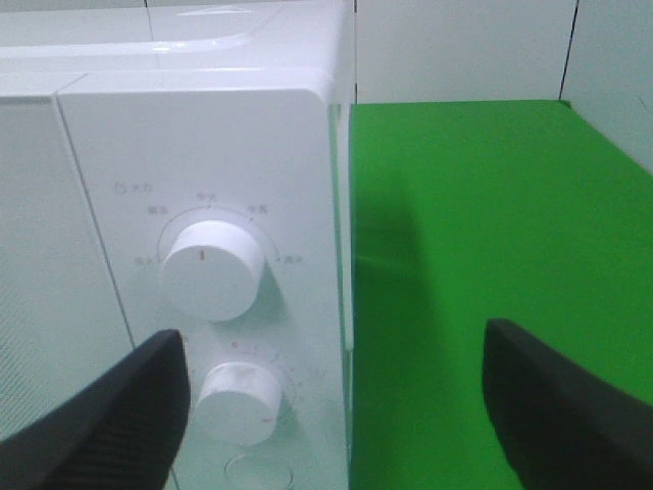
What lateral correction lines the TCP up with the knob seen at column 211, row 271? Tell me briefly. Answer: I'd say 41 millimeters left.
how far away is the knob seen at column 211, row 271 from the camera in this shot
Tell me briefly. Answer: 188 millimeters from the camera.
